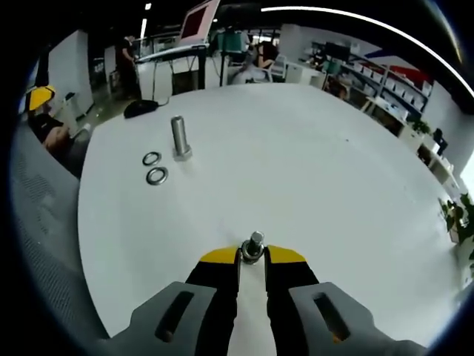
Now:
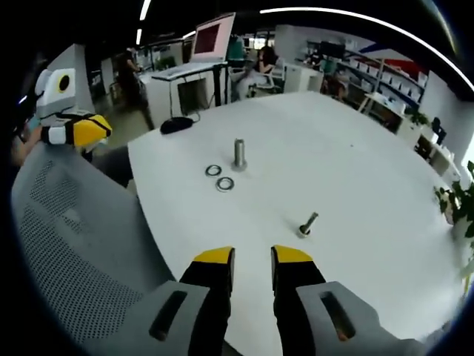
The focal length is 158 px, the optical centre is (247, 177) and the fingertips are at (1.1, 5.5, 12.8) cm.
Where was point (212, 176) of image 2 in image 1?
[147, 166]
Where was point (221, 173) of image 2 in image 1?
[158, 162]
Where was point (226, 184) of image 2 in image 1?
[157, 175]
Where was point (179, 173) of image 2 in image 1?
[120, 161]
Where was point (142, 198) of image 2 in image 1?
[81, 188]
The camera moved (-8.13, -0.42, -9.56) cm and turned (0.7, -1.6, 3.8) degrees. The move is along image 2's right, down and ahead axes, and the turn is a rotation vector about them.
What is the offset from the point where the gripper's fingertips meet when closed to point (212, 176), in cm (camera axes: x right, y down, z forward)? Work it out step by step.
In image 1: (147, 166)
Lens distortion: too large to triangulate
Depth ≈ 32.0 cm
Right of the camera ≈ -7.2 cm
Down from the camera ≈ -0.1 cm
Offset = (right, down, depth) - fingertips = (-7.2, -0.1, 32.0) - (1.1, 5.5, 12.8) = (-8.3, -5.6, 19.2) cm
Between the fingers? no
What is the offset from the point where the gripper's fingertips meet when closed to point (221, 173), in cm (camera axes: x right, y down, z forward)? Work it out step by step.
In image 1: (158, 162)
Lens distortion: too large to triangulate
Depth ≈ 32.8 cm
Right of the camera = (x - centre x) · depth / focal length = (221 - 247) · 32.8 / 158 = -5.4 cm
Down from the camera = (y - centre y) · depth / focal length = (173 - 177) · 32.8 / 158 = -0.8 cm
Offset = (right, down, depth) - fingertips = (-5.4, -0.8, 32.8) - (1.1, 5.5, 12.8) = (-6.5, -6.3, 20.0) cm
Between the fingers? no
